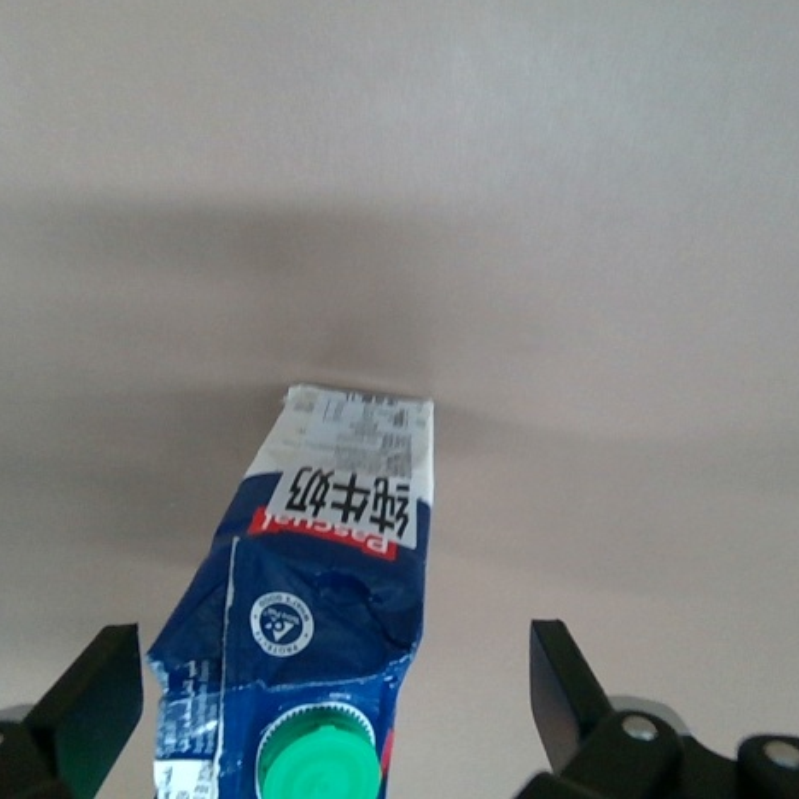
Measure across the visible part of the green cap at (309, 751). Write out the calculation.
True size ≈ 2.9 cm
Opposite edges: (258, 751), (374, 751)
Apparent size = 374 − 258 = 116 px
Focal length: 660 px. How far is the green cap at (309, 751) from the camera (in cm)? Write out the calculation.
Distance = focal length × true size / apparent size = 660 × 2.9 / 116 = 16.5 cm
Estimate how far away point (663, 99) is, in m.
0.297
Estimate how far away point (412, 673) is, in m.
0.402
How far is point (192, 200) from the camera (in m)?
0.316
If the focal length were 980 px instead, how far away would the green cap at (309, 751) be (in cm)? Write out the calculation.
Distance = focal length × true size / apparent size = 980 × 2.9 / 116 = 24.5 cm
